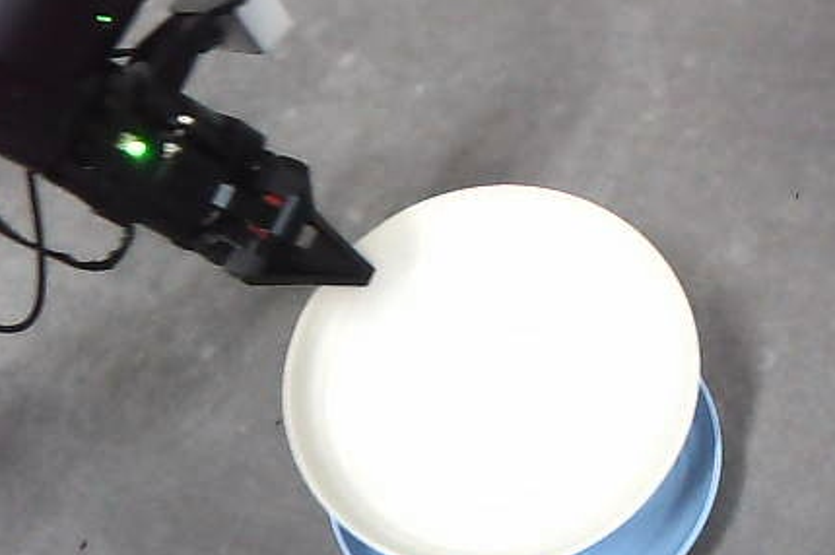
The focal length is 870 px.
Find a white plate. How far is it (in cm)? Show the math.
Pixel: (488, 402)
Edges: (284, 380), (698, 380)
Size in pixels = 698 - 284 = 414 px
Physical size ~ 19.5 cm
Distance from the camera = focal length * physical size / size in pixels = 870 * 19.5 / 414 = 41.0 cm
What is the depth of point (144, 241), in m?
0.615
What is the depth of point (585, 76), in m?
0.638
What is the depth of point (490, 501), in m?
0.405
